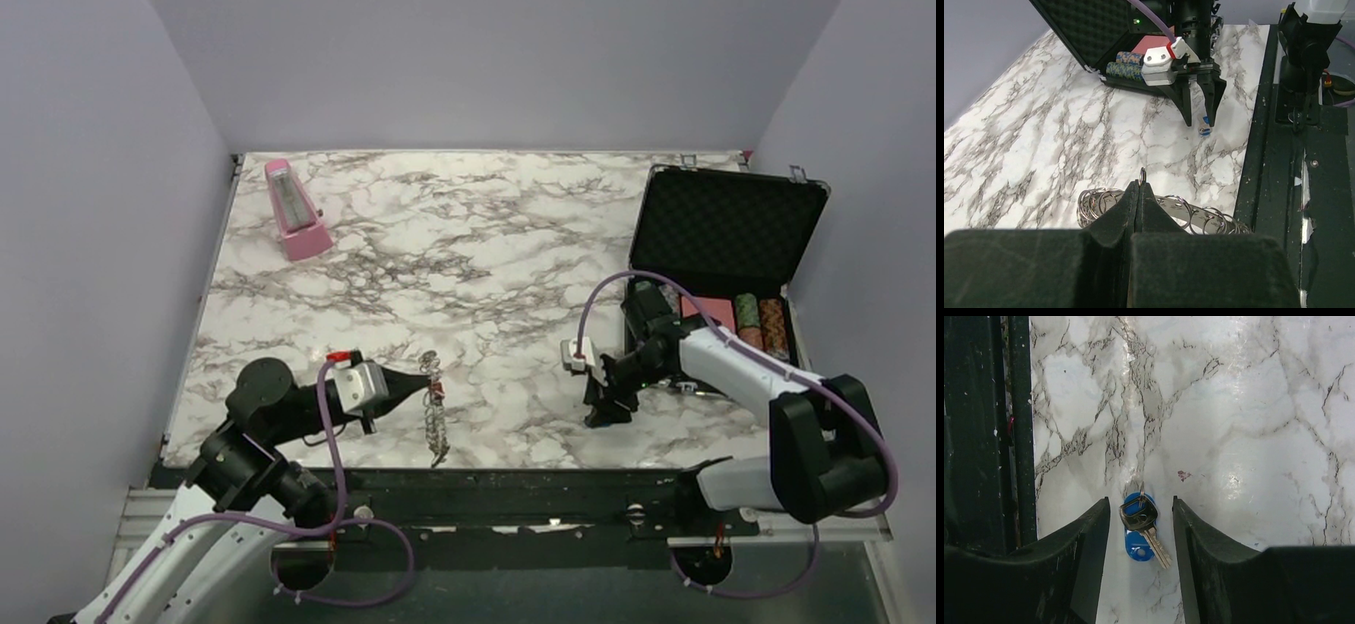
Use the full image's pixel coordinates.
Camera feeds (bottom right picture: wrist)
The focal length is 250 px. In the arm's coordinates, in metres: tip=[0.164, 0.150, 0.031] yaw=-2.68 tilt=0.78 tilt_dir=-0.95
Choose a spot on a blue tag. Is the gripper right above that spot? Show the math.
Blue tag: pixel (1135, 547)
Where the gripper would land: (1146, 497)
Offset right in the image ≈ -0.008 m
Offset up in the image ≈ -0.035 m
Image right, in the arm's axes = (cos(yaw), sin(yaw)) = (cos(-2.68), sin(-2.68)) = (-0.895, -0.445)
Image up, in the arm's axes = (-sin(yaw), cos(yaw)) = (0.445, -0.895)
Move = offset right × image right + offset up × image up = -0.008 × (-0.895, -0.445) + (-0.035) × (0.445, -0.895) = (-0.008, 0.035) m
Target = tip + move = (0.164, 0.150) + (-0.008, 0.035) = (0.156, 0.185) m
Length of the move = √((-0.008)² + 0.035²) = 0.036 m
Lined up (within 0.02 m)? 0.036 ≥ 0.02, so no
